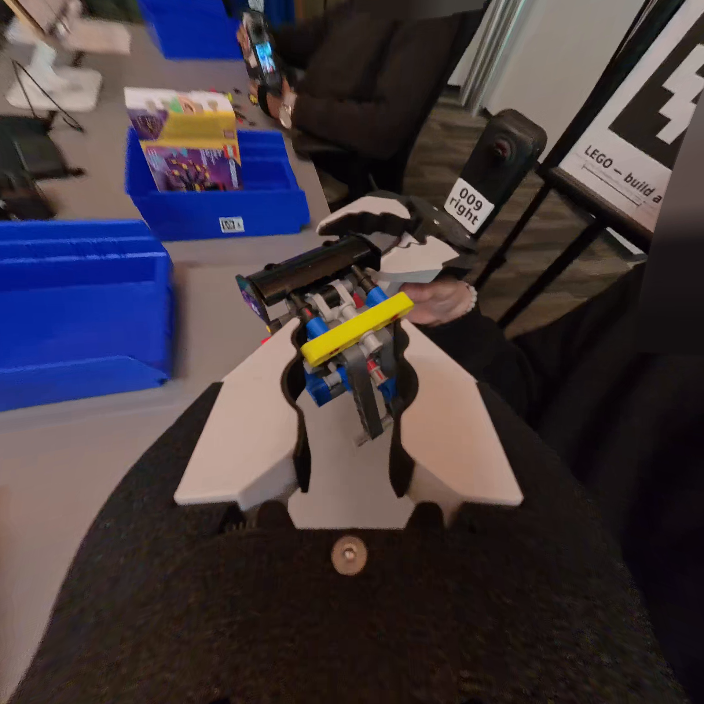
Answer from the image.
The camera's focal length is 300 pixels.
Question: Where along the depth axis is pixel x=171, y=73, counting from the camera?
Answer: 90.7 centimetres

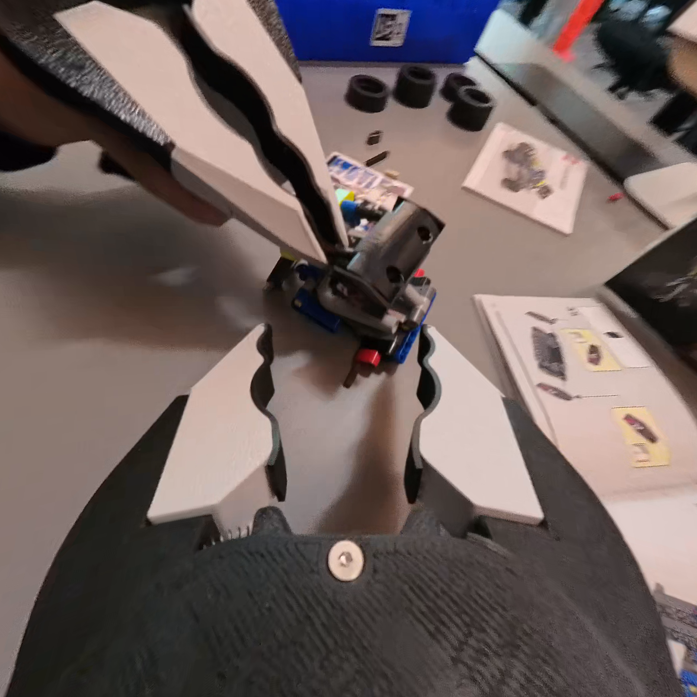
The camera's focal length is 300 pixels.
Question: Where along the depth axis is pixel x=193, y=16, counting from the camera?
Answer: 10.2 centimetres

